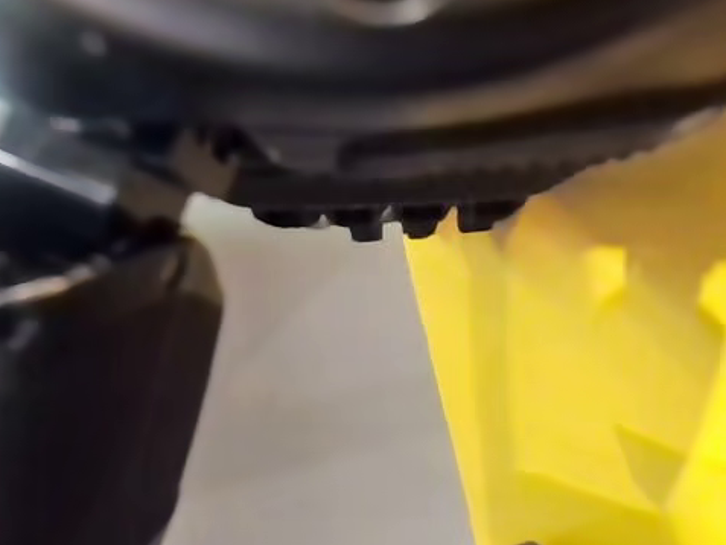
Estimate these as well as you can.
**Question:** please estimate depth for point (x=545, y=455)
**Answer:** 142 millimeters, roughly.

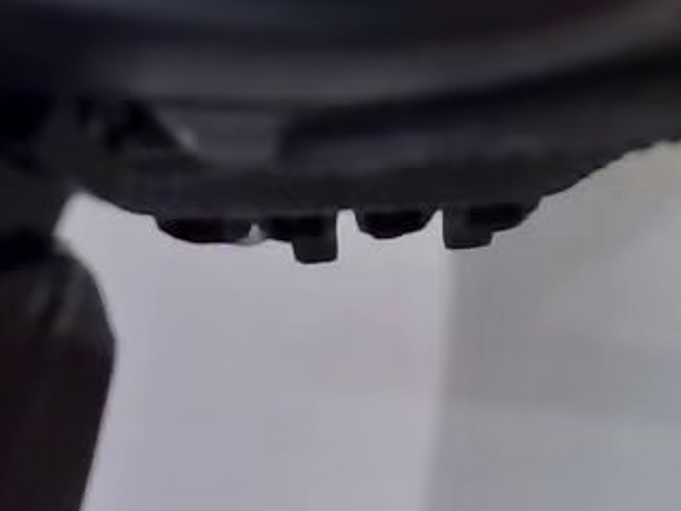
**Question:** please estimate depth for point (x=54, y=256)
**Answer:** 62 millimeters, roughly.

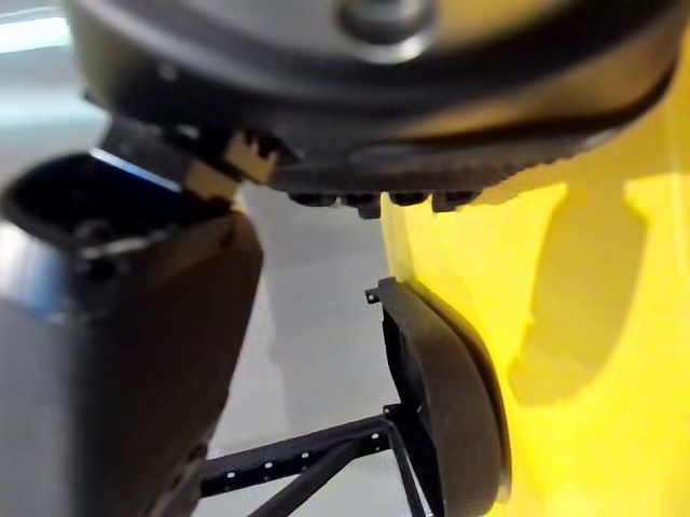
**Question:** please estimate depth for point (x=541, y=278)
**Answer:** 158 millimeters, roughly.

